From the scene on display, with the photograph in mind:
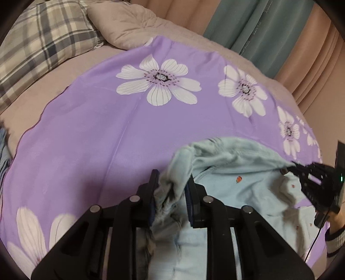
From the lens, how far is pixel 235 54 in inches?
32.18

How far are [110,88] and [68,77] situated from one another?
0.148 meters

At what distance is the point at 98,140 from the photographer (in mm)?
182

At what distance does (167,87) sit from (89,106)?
0.202m

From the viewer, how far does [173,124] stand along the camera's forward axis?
255mm

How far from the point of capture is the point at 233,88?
1.387ft

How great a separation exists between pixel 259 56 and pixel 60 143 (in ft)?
4.816

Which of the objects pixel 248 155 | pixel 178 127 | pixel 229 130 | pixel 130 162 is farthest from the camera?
pixel 229 130

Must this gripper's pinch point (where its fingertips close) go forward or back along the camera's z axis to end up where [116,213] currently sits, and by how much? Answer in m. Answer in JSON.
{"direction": "back", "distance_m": 0.071}

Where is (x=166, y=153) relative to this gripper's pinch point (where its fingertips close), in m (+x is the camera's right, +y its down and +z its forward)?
(-0.011, -0.015, 0.081)

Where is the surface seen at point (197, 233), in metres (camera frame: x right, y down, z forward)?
(0.027, 0.104, 0.121)

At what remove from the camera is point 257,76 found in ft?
2.321

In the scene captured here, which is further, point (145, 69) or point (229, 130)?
point (145, 69)

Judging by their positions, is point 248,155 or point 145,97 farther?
point 145,97

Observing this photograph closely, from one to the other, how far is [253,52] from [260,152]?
1.255m

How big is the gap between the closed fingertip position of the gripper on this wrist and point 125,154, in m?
0.091

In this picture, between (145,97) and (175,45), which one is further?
(175,45)

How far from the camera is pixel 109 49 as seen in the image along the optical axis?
387 mm

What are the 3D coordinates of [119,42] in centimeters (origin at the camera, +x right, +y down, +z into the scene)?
(-21.6, -39.1, 38.3)

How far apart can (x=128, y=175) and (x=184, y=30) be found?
3.499 ft

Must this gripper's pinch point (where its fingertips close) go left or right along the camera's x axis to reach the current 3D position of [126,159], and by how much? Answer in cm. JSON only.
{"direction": "left", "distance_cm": 6.7}

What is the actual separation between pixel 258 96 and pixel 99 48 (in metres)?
0.680

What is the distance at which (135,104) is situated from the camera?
25.3 cm

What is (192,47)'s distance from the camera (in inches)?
16.35

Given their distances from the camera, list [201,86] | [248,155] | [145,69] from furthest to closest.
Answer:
[201,86] → [145,69] → [248,155]

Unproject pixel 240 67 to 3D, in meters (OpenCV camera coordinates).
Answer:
(0.418, -0.459, 0.651)

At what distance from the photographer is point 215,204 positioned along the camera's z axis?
0.219 ft
